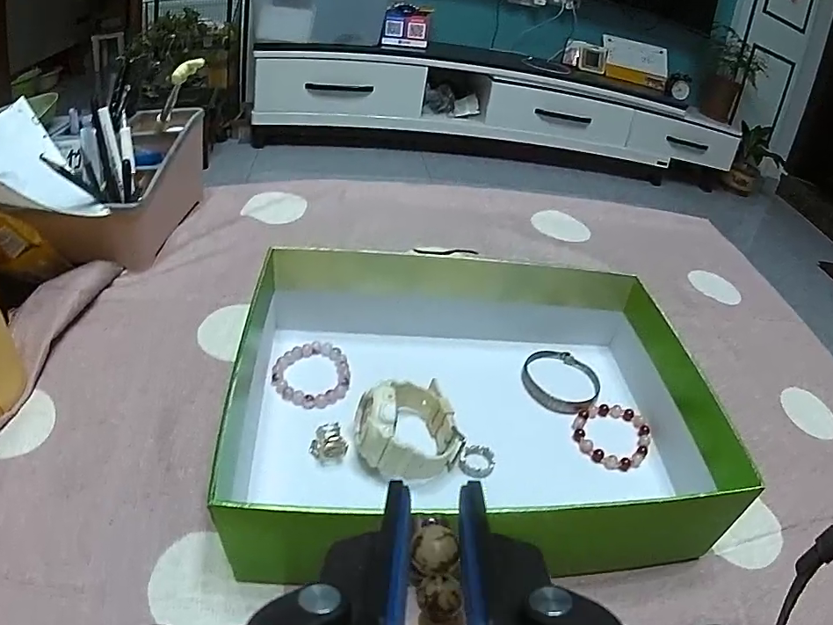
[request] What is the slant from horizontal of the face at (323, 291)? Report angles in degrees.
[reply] 88°.
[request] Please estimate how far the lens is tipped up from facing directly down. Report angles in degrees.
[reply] 53°.
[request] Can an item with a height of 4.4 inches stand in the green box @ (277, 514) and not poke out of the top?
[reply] No.
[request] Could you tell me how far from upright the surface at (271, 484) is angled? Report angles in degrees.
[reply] 89°.
